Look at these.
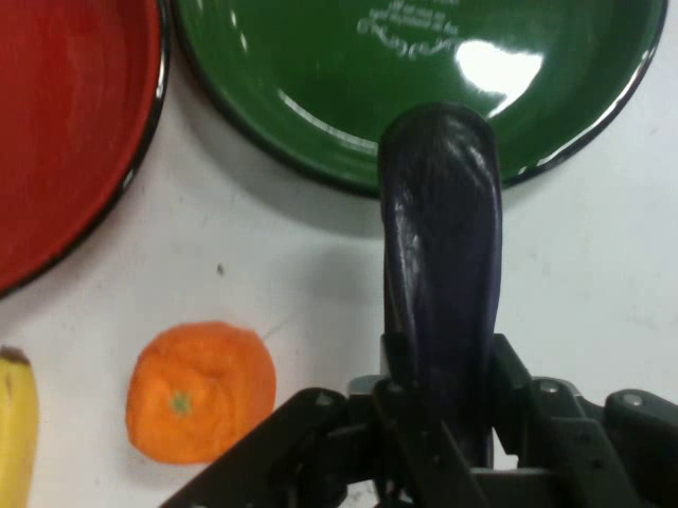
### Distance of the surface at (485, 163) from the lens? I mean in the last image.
Roughly 16.9 cm

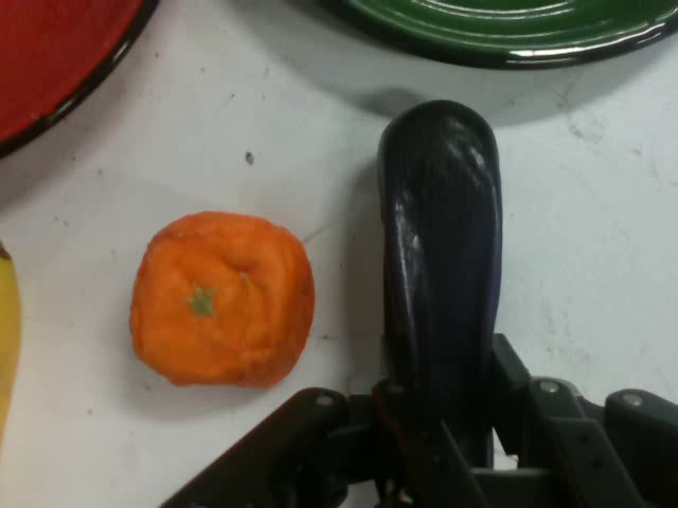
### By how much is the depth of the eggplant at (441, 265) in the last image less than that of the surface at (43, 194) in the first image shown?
12.5 cm

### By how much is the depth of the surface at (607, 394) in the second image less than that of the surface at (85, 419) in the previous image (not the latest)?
5.9 cm

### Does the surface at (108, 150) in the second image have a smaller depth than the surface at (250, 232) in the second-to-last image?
Yes

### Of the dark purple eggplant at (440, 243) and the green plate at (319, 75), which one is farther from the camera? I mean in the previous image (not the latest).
The green plate

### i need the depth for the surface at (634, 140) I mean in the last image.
Roughly 24.2 cm

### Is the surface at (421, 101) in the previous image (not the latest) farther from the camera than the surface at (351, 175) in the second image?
Yes

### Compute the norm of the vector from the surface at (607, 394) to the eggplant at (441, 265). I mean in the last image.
Roughly 10.3 cm

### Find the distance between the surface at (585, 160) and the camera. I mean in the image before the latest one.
Roughly 30.5 cm

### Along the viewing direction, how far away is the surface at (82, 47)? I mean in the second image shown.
Roughly 22.4 cm

